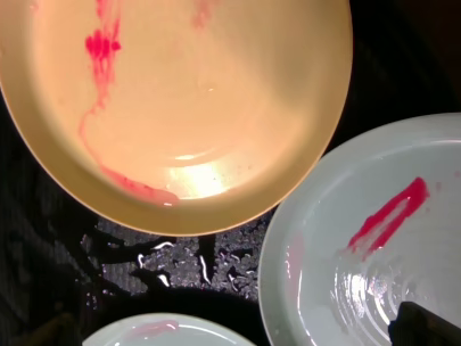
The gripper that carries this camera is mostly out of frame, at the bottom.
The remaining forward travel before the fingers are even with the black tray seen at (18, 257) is 6 in.
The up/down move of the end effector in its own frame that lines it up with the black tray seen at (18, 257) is 3 in down.
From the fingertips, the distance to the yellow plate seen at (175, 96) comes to 6 in.
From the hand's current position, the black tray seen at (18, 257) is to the left.
